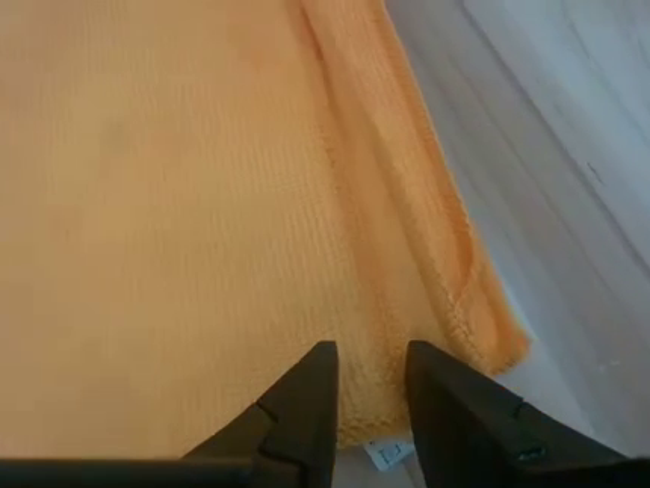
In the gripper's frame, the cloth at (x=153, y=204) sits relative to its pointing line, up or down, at 0.03 meters up.
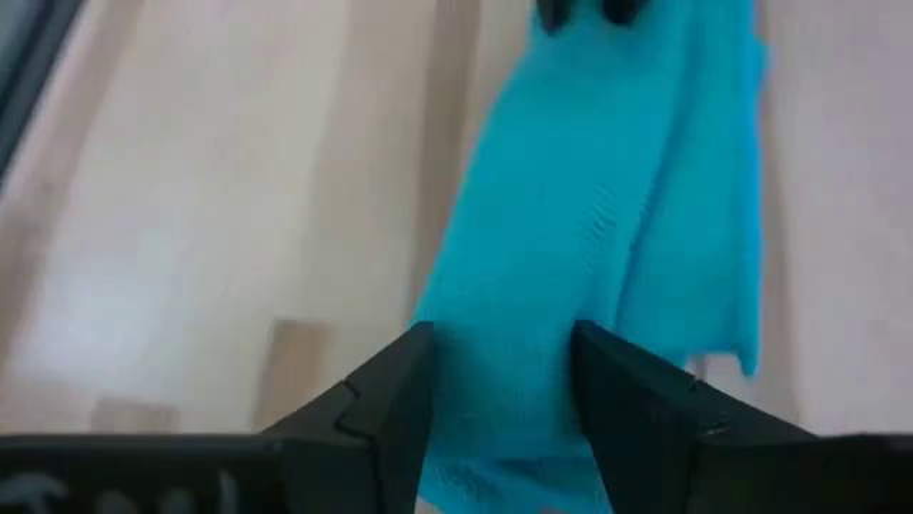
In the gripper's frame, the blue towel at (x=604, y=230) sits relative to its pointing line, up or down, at 0.02 meters up.
